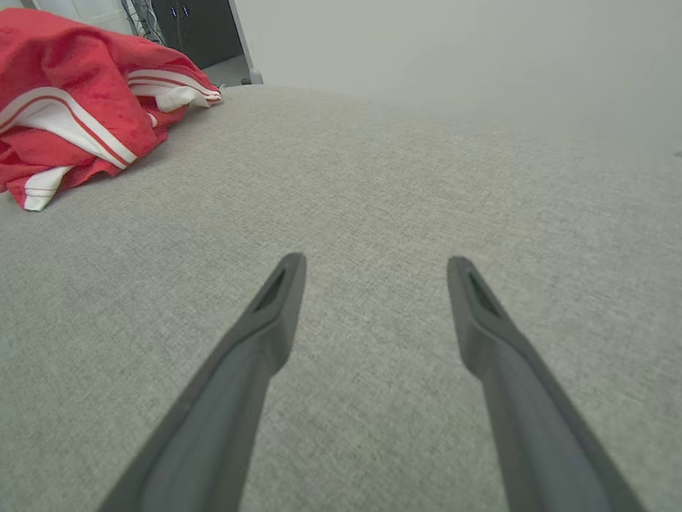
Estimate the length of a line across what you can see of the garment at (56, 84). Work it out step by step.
Actual size ≈ 14.1 cm
Edges: (4, 10), (118, 172)
Size in pixels = √((118 - 4)² + (172 - 10)²) = 198 px
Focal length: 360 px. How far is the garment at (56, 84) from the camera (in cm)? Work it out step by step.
Distance from the camera = focal length · actual size / size in pixels = 360 · 14.1 / 198 = 25.6 cm
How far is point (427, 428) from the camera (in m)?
0.123
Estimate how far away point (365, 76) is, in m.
0.740
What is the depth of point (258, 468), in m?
0.118
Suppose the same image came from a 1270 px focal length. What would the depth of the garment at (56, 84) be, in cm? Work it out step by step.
Distance from the camera = focal length · actual size / size in pixels = 1270 · 14.1 / 198 = 90.4 cm
